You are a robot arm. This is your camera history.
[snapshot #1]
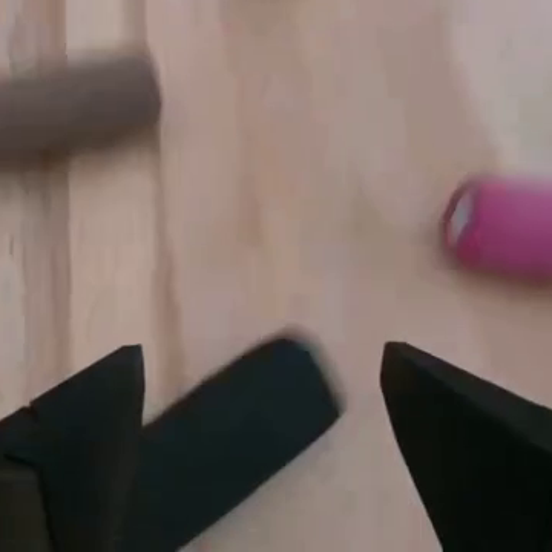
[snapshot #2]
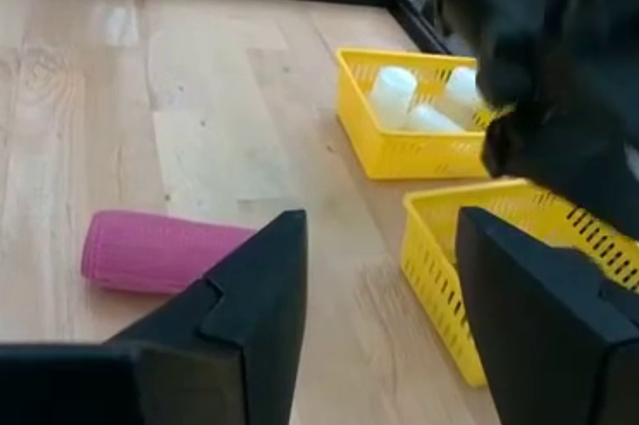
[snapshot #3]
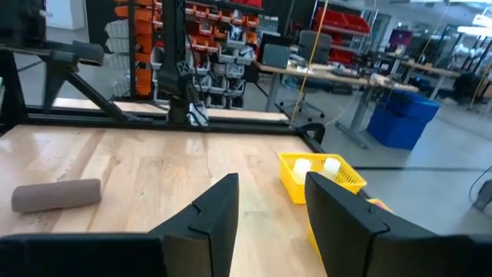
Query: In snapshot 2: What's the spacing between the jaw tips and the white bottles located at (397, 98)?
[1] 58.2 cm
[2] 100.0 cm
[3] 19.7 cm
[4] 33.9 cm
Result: [4]
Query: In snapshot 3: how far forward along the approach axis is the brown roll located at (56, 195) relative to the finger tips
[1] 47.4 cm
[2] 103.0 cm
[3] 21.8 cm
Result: [3]
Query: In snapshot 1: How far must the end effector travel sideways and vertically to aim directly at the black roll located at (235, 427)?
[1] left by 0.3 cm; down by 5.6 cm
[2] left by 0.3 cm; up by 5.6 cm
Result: [1]
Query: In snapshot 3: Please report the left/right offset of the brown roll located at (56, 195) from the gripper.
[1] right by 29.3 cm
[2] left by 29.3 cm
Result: [2]
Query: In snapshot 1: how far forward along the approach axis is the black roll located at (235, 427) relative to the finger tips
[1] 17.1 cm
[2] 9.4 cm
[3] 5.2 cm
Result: [3]
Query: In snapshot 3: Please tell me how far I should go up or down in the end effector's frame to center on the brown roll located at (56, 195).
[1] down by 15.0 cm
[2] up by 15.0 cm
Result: [1]
